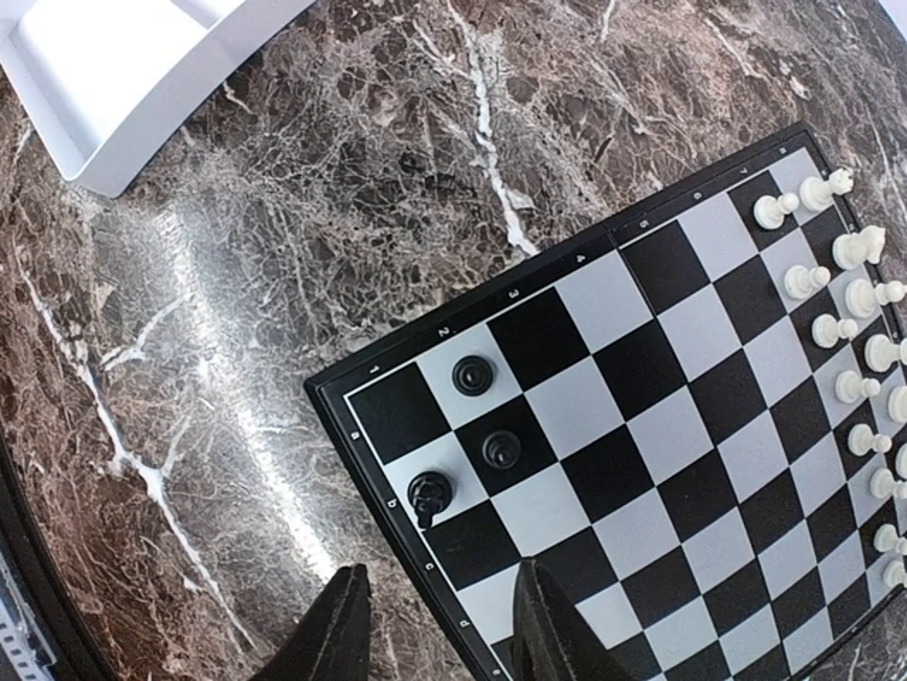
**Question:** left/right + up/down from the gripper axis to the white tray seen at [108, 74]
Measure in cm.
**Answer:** 21.0 cm to the left and 14.2 cm up

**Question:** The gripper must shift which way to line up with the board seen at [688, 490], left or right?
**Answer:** right

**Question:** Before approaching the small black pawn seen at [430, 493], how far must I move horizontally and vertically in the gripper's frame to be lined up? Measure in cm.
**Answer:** 0.5 cm to the left and 4.6 cm down

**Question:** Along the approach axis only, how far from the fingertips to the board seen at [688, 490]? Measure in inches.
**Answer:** ~3.0 in

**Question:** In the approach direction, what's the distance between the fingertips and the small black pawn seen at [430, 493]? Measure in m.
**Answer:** ~0.079 m

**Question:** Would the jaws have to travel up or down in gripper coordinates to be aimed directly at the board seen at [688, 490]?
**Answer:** down

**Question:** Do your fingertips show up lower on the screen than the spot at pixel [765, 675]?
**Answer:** no

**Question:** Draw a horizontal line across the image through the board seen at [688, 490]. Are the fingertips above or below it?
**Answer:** below

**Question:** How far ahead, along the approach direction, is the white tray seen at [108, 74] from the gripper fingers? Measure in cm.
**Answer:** ~21.1 cm

